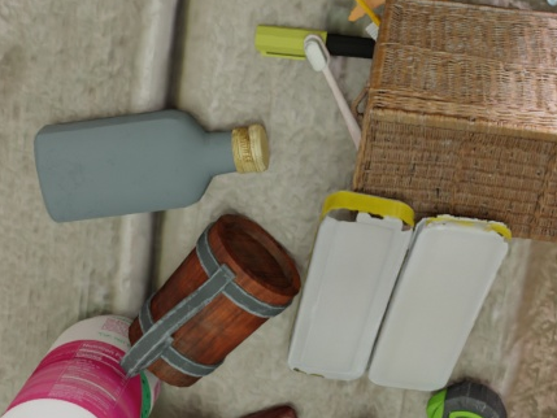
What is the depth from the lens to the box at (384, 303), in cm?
83.5
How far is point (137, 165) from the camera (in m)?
0.835
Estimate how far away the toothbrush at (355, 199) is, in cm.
85.2
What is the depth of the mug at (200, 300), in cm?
85.3
